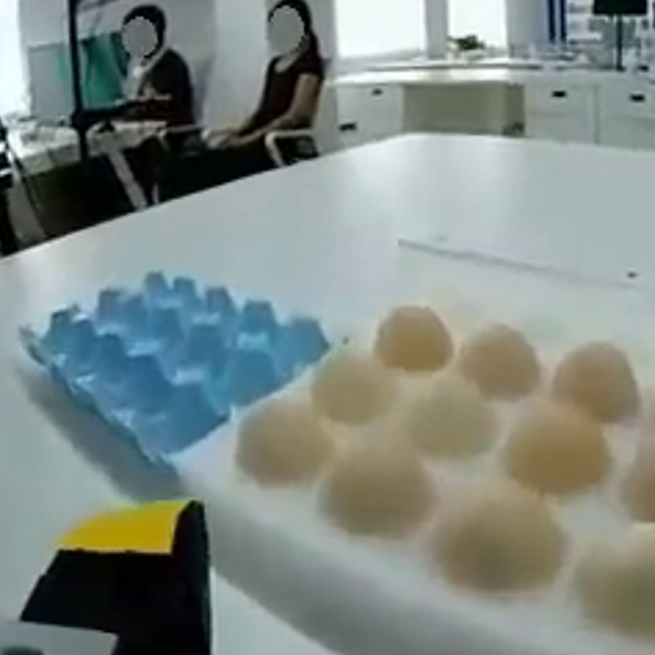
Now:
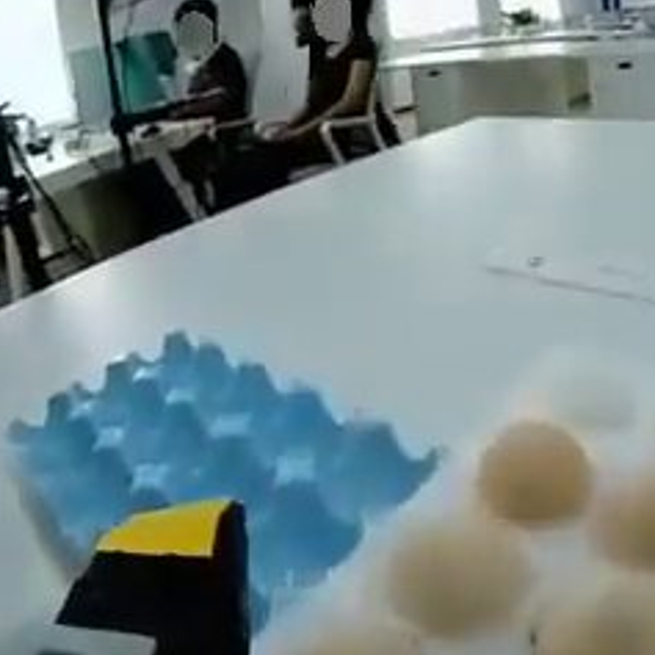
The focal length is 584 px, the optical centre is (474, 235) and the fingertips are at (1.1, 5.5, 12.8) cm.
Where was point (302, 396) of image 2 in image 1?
[256, 307]
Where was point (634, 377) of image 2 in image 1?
[508, 311]
